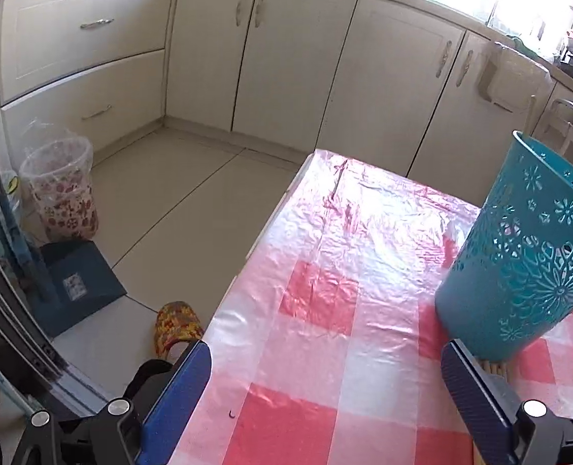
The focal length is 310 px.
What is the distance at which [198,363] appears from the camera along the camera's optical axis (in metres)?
0.102

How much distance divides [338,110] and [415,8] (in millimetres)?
480

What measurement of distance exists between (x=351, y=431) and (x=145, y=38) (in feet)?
4.522

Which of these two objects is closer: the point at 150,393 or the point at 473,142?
the point at 150,393

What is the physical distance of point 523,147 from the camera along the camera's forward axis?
0.148 m

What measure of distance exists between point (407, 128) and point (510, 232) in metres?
0.982

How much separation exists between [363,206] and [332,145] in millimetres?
900

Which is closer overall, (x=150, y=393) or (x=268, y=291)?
(x=150, y=393)

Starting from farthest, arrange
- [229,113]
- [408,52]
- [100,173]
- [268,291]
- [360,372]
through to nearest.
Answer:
[229,113]
[100,173]
[408,52]
[268,291]
[360,372]

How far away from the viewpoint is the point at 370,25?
33.74 inches

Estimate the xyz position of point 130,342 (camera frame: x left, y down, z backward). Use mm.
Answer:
(352, 231, -600)

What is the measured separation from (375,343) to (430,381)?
0.050 meters

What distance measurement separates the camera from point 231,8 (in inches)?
37.89

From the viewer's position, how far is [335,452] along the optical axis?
0.142 m

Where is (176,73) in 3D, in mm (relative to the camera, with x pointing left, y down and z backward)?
(497, -702, -1192)

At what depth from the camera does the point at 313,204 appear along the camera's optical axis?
31.4 cm

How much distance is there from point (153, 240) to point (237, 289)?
727mm

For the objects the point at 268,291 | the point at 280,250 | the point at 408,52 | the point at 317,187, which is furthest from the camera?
the point at 408,52

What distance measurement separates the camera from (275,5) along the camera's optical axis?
91.4 centimetres

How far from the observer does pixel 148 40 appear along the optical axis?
1.011 meters

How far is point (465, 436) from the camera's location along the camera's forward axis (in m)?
0.152

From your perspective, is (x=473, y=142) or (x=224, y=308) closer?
(x=224, y=308)

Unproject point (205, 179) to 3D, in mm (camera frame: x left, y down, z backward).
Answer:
(302, -198, -1121)
